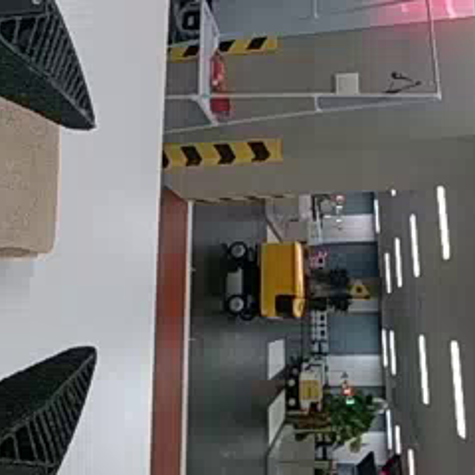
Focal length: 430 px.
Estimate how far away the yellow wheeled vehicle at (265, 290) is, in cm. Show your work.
Real size ≈ 69.3 cm
Edge pixels: (264, 316), (267, 245)
Size in the image = √((267 - 264)² + (316 - 245)²) = 71 px
Depth = focal length × real size / size in the image = 430 × 69.3 / 71 = 419.7 cm
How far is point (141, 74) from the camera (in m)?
0.599
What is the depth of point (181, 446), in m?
2.868
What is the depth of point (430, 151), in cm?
228.3
